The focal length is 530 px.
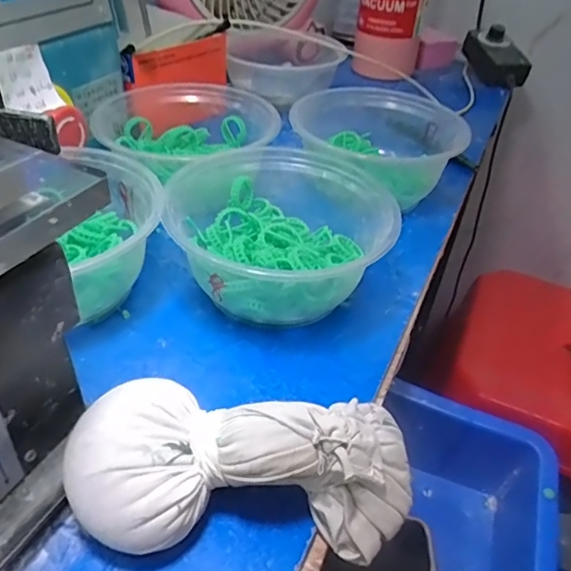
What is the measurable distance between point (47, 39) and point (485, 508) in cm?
44.4

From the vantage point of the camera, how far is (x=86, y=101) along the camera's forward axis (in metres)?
0.392

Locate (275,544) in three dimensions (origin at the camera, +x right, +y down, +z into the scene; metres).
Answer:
(-0.004, 0.106, 0.218)

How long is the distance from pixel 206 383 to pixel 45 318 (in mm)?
105

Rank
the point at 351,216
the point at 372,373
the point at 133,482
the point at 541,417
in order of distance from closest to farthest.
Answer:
the point at 133,482, the point at 372,373, the point at 351,216, the point at 541,417

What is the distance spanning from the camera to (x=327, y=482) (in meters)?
0.217

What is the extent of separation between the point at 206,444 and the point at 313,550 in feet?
0.213

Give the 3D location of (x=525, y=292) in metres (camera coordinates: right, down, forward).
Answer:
(0.360, 0.011, 0.797)

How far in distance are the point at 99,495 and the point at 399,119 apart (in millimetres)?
392

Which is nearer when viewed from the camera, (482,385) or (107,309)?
(107,309)

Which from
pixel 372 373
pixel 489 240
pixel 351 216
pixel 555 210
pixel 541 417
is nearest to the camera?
pixel 372 373

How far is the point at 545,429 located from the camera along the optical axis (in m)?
0.637

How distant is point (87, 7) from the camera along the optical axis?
0.365 m

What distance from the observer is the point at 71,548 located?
21.2cm

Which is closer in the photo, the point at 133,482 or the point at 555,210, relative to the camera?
the point at 133,482

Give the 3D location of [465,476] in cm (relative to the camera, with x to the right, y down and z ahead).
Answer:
(13.3, 14.1, 39.2)

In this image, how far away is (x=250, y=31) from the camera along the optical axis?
23.36 inches

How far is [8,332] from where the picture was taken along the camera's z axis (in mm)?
178

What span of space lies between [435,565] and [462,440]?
0.272 ft

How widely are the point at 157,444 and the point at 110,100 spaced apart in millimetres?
299

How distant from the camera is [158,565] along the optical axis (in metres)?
0.209

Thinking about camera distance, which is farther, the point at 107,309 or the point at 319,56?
the point at 319,56

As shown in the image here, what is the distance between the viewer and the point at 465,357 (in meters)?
0.676
